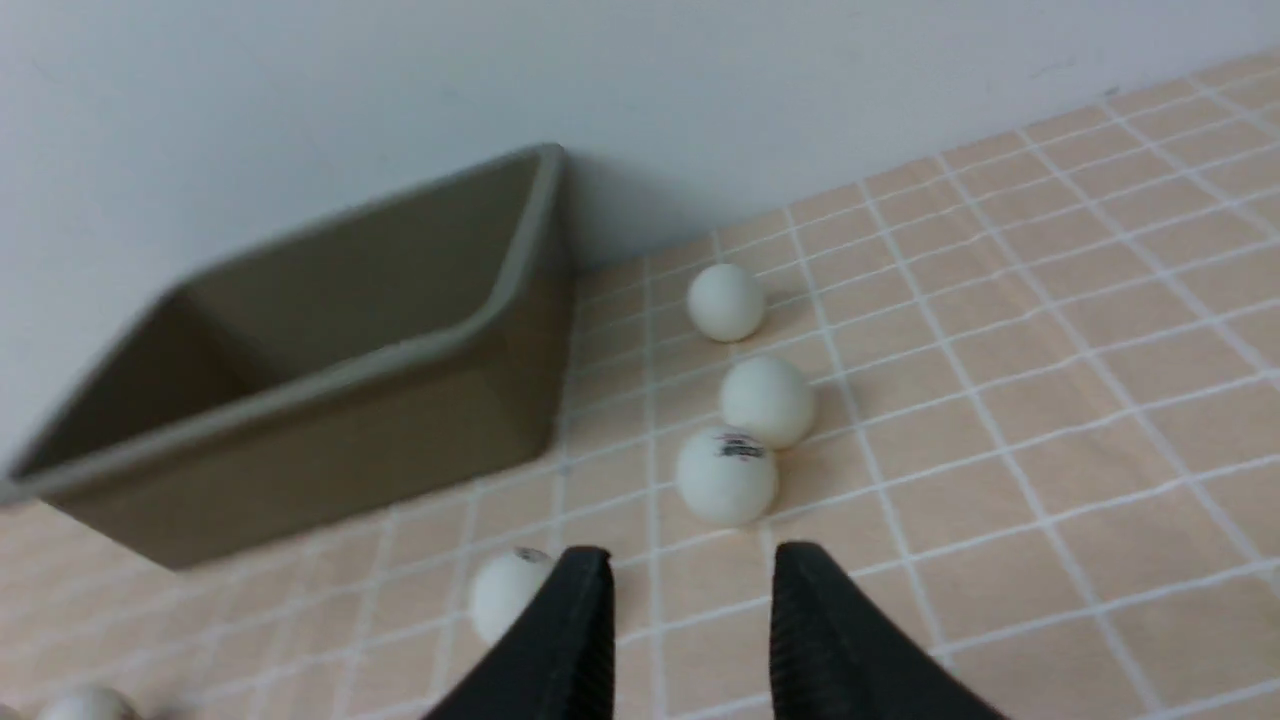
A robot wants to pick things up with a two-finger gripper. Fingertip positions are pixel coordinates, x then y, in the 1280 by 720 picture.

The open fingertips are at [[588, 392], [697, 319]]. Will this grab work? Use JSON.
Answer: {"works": false, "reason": "slips"}

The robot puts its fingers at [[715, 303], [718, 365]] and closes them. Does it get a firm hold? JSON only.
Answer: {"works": true}

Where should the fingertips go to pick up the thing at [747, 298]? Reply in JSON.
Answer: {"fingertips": [[682, 343], [789, 306]]}

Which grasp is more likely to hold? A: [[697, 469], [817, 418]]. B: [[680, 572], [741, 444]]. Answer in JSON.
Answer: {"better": "B", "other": "slips"}

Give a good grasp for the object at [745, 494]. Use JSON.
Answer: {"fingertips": [[663, 503], [820, 495]]}

